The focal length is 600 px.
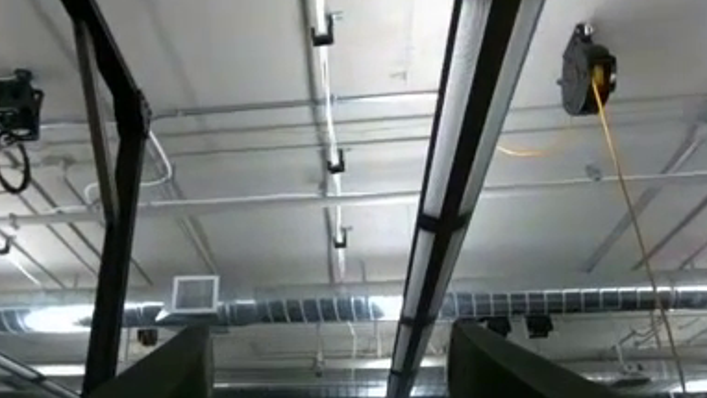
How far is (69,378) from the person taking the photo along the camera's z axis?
4846mm

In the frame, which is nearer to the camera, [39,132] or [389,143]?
[39,132]

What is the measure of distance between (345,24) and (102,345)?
189.5 centimetres

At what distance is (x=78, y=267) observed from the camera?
3.943 metres

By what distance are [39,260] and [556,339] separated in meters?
4.136

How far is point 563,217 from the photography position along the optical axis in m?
3.895

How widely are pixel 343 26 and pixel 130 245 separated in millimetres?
1753

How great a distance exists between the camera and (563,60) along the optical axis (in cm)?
271.8

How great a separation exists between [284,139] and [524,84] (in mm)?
1154

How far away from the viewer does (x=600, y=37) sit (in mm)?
2614

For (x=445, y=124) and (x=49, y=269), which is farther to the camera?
(x=49, y=269)

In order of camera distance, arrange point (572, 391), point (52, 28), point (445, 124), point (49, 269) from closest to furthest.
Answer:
1. point (572, 391)
2. point (445, 124)
3. point (52, 28)
4. point (49, 269)

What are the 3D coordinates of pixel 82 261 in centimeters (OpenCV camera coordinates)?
(-186.7, 42.7, 389.4)

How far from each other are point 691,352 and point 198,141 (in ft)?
14.728

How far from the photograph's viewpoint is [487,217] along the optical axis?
3.850m

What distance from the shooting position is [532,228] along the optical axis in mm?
3991

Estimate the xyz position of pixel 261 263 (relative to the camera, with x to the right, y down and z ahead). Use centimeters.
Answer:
(-65.7, 45.9, 418.5)

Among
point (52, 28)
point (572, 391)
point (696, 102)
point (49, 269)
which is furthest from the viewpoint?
point (49, 269)

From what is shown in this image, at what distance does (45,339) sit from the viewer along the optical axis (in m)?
4.442

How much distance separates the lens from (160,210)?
341.2 centimetres

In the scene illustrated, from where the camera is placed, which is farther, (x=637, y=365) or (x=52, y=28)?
(x=637, y=365)

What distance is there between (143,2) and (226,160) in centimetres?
110.1

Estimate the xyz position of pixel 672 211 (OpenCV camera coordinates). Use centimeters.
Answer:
(189.0, 8.9, 388.0)
